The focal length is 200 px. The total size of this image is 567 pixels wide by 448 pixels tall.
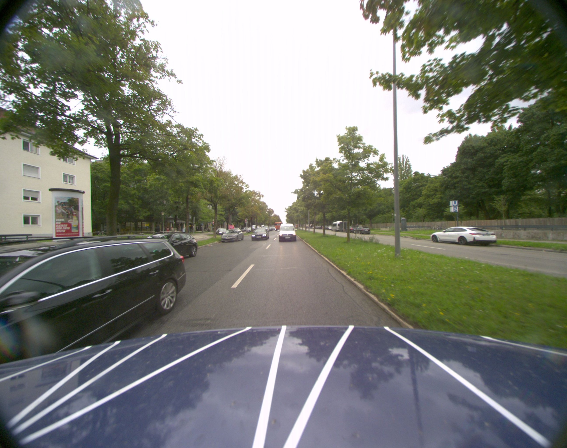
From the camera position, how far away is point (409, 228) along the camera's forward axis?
33202 mm

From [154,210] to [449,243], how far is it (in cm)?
4553

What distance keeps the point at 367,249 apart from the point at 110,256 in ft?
33.4

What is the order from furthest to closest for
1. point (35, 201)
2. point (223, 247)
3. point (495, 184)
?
point (495, 184) > point (35, 201) > point (223, 247)

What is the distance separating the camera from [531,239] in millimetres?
15598

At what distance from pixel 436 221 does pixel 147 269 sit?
179 ft

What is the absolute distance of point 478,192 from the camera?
121ft

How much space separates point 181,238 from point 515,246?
71.4ft

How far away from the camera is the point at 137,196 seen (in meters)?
37.6

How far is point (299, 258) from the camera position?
10008mm

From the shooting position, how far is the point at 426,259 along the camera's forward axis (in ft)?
26.1

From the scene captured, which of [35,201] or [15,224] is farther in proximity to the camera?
[35,201]

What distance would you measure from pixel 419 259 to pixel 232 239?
58.2ft

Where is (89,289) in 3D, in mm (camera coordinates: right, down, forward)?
(-2385, 775, 2433)

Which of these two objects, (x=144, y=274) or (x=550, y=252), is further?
(x=550, y=252)

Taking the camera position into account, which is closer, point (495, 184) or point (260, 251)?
point (260, 251)

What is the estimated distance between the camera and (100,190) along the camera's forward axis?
36.3m

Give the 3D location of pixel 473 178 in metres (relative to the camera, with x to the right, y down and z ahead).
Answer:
(35.75, -9.09, 37.77)

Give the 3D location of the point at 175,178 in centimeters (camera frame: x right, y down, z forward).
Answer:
(-635, -275, 1159)

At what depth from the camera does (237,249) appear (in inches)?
619

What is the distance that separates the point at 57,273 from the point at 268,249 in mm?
12013

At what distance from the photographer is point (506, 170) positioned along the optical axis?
32.4 m

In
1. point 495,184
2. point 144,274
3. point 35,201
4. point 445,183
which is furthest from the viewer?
point 445,183
